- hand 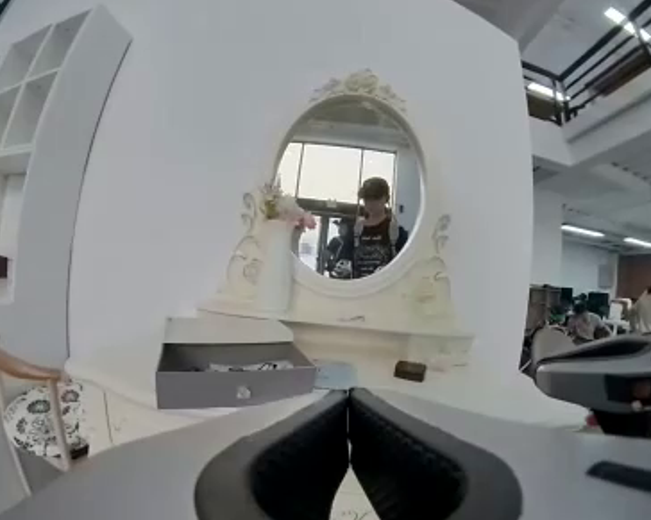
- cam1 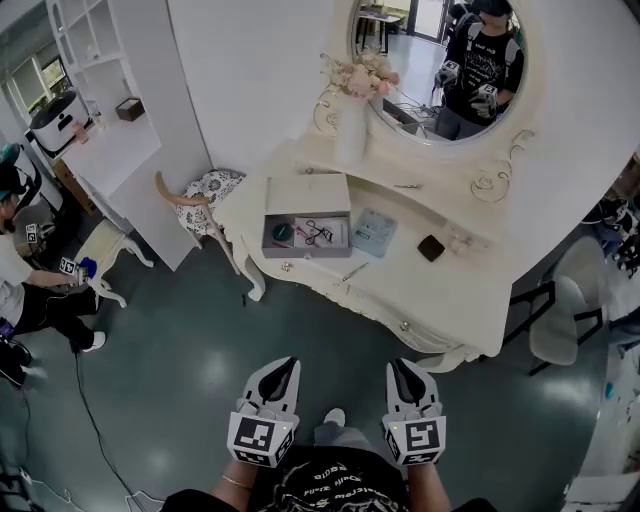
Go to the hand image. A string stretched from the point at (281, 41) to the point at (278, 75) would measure 16 centimeters.
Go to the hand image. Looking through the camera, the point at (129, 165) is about 85 centimeters away.
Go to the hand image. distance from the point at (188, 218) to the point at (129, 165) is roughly 36 centimeters
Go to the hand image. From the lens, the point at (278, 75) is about 80 centimeters away.
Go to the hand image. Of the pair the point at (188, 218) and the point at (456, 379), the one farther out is the point at (188, 218).
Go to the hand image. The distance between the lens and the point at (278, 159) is 79 centimeters.
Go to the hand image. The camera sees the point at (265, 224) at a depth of 70 centimeters.
